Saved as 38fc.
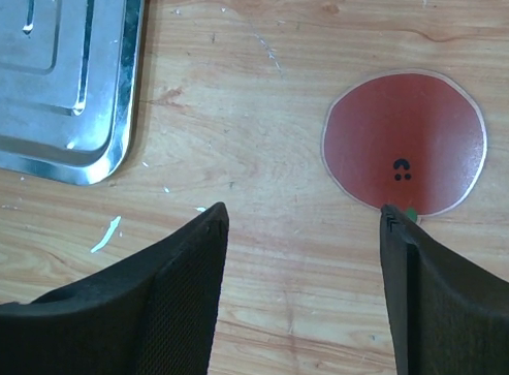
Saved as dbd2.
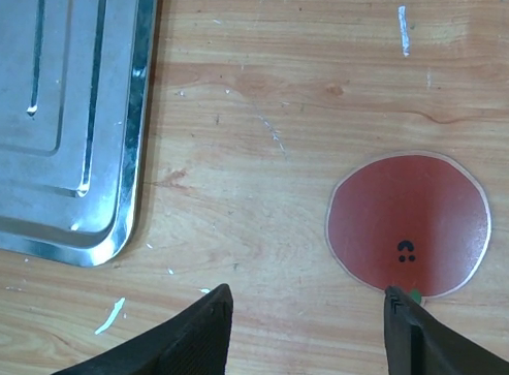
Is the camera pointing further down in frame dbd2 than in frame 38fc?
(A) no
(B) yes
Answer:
A
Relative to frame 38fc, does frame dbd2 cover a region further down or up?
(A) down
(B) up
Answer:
B
